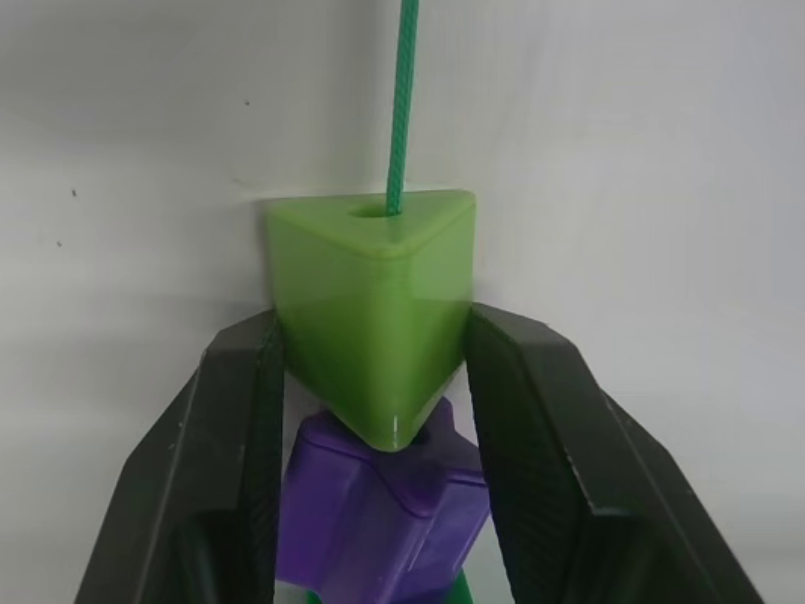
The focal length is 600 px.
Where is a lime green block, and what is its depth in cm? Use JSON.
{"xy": [373, 289], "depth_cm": 7.6}
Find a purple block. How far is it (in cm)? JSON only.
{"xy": [379, 527], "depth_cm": 9.2}
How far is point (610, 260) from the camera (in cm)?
10.5
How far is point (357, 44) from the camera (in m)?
0.089
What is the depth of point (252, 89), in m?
0.091
